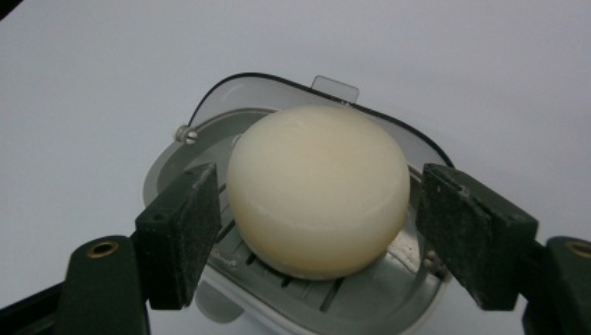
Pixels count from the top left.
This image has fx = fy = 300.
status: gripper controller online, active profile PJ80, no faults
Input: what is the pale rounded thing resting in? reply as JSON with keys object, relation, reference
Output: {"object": "pale rounded thing", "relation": "in", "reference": "grey slotted dish"}
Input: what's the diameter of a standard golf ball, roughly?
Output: A standard golf ball is about 43 mm in diameter.
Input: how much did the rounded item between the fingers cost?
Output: Can't tell from the photo.
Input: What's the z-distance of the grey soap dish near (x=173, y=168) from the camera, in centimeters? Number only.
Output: 14.2
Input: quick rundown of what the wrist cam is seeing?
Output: A rounded, off-white object that looks like a bar of soap sits in a grey slotted dish with a clear hinged lid standing open behind it. Two dark gripper fingers are positioned to its left and right. The background is a plain pale surface.
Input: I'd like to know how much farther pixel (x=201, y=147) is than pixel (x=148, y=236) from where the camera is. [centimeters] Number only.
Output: 8.8
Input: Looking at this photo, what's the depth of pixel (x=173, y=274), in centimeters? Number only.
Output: 6.7
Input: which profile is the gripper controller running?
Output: The gripper controller is running profile PJ80.
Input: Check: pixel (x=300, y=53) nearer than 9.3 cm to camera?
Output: No
